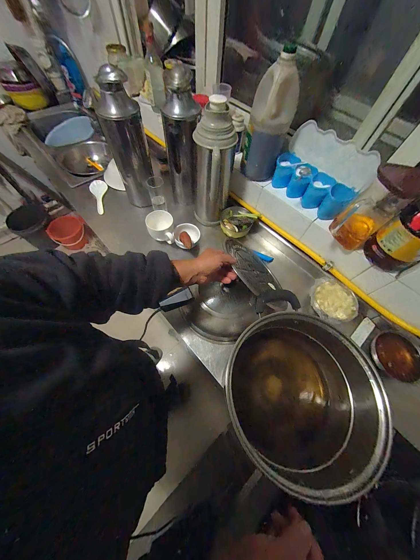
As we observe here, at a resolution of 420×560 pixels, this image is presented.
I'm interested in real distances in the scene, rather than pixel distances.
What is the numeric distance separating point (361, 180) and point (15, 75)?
1580mm

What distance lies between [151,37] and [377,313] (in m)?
1.381

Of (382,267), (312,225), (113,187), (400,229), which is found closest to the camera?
(400,229)

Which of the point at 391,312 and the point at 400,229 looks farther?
the point at 391,312

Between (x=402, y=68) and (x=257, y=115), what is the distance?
11.80 inches

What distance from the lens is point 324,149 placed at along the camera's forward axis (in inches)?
21.83

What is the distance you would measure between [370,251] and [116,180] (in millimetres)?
971

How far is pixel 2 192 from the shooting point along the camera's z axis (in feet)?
4.275

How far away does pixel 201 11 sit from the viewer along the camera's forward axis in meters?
0.625

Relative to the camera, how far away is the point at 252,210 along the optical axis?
70.9 cm

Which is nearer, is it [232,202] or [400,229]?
[400,229]

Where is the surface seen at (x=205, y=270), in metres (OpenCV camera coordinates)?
(-0.009, -0.022, 0.422)

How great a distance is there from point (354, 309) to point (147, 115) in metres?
1.148

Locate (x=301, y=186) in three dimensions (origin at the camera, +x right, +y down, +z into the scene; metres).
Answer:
(0.285, -0.292, 0.593)

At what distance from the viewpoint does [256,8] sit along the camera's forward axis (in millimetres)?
655

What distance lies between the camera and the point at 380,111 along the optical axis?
0.455 meters

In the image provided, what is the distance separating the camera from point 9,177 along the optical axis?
127.6 centimetres

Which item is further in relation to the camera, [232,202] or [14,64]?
[14,64]

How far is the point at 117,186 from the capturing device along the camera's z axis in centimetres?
83.1

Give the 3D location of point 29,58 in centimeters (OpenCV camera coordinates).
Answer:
(-86.6, -106.0, 91.3)

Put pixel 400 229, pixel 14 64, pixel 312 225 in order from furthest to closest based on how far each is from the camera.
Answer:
pixel 14 64 → pixel 312 225 → pixel 400 229

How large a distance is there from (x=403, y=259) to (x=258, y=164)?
1.540 feet

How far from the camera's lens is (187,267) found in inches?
16.17
